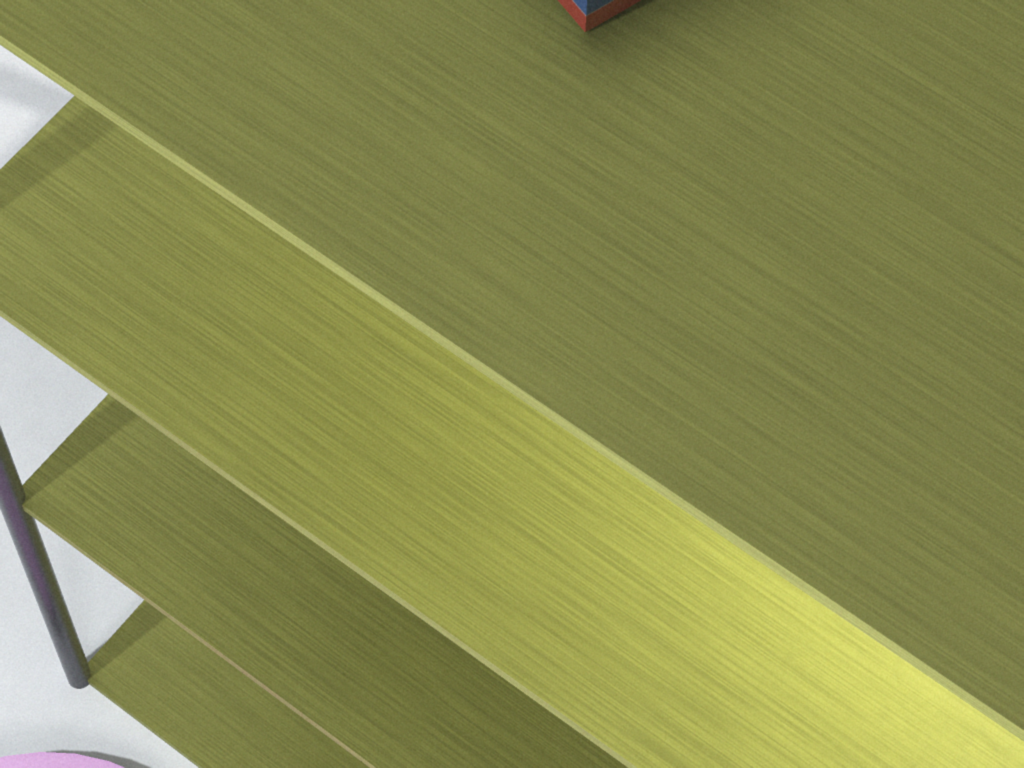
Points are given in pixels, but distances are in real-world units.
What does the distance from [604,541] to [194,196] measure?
0.629ft

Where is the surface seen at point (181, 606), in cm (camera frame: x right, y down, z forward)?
(-13.3, 9.0, 105.1)

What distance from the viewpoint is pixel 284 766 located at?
1.228 meters

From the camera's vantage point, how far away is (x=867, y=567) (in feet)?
2.060

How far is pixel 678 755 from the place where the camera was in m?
0.814

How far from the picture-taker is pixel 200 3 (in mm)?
703

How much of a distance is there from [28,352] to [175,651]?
0.612 feet

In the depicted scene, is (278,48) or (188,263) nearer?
(278,48)

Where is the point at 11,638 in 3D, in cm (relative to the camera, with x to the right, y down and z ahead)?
(-24.2, 12.3, 126.3)

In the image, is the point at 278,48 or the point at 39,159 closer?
the point at 278,48

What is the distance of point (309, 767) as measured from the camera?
122.8 cm

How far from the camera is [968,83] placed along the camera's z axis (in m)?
0.693

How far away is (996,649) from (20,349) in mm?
810

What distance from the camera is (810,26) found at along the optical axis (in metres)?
0.701

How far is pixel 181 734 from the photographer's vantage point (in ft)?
4.052

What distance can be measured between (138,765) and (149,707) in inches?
1.10

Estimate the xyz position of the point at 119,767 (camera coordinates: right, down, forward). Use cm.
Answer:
(-18.3, 17.9, 121.7)

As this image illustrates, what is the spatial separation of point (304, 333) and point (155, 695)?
410 millimetres

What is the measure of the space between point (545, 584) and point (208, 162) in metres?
0.221

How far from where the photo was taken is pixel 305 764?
122.9 cm

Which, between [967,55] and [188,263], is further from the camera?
[188,263]
